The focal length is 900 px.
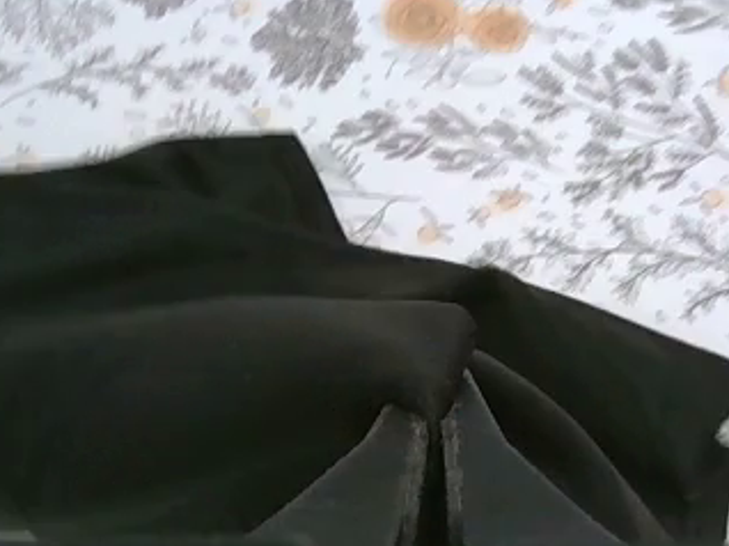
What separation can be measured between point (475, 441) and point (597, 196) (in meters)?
0.329

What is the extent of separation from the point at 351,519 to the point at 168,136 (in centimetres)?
39.0

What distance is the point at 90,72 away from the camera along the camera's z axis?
47.8 centimetres

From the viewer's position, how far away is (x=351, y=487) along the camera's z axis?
96 millimetres

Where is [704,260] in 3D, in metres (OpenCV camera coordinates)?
(0.155, -0.006, 0.399)

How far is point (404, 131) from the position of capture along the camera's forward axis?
0.444 metres

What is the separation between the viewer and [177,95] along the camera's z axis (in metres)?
0.467

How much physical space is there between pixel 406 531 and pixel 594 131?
0.376 m

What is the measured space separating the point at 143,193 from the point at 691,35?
11.13 inches

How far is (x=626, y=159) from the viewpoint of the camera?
1.395 ft

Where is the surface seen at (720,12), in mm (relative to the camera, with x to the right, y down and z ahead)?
(186, -136, 455)

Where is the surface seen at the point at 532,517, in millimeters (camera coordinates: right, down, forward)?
(16, 24, 86)

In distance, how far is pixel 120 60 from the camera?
47.9 centimetres

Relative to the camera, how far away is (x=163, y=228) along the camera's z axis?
14.83 inches

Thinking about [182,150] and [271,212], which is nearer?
[271,212]

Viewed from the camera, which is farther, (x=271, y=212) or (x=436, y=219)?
(x=436, y=219)

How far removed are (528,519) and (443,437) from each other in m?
0.029

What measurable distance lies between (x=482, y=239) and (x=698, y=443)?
0.449 ft

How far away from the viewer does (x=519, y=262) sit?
409 millimetres

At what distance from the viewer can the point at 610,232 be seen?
410 millimetres
